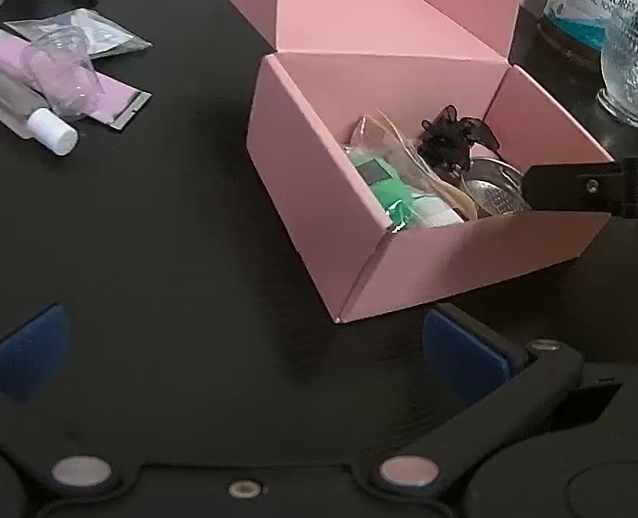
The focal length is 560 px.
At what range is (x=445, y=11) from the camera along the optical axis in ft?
1.18

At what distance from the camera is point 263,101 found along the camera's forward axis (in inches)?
10.03

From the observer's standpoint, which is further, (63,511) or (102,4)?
(102,4)

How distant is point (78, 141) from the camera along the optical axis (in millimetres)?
255

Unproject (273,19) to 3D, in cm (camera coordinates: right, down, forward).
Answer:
(-2.0, -11.5, 25.3)

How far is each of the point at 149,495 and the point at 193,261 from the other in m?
0.18

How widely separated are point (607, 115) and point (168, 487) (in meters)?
0.54

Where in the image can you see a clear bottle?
(12, 99)

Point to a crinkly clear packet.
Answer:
[64,66]

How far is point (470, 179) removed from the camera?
29.9 centimetres

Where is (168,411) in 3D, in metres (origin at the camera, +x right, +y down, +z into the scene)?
(-0.050, 0.054, 0.183)

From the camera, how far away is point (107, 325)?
197mm

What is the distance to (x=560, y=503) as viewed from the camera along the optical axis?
5.7 centimetres

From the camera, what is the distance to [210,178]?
0.873 ft

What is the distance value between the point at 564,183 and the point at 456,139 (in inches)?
4.09

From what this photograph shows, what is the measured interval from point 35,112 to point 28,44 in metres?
0.05

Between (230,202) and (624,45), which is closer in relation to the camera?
(230,202)

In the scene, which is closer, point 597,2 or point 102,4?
point 102,4

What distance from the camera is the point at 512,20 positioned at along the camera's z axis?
32.1 centimetres
